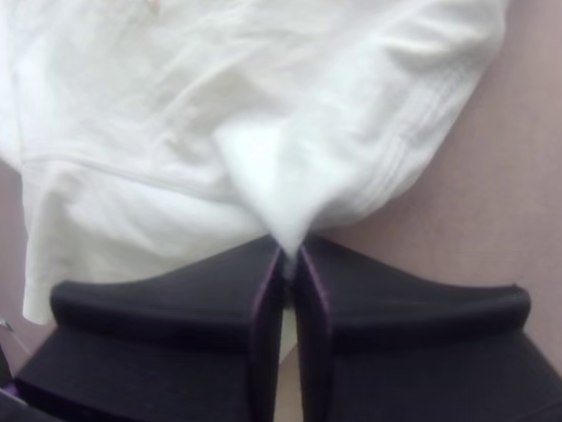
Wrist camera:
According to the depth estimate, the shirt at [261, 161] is 11.3 cm from the camera.
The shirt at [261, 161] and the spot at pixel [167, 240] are 5.3 cm apart.
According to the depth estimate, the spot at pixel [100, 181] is 13.9 cm from the camera.
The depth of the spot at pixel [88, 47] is 15.0 cm.
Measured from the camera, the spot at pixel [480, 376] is 3.4 cm away.
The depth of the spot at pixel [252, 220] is 12.2 cm.
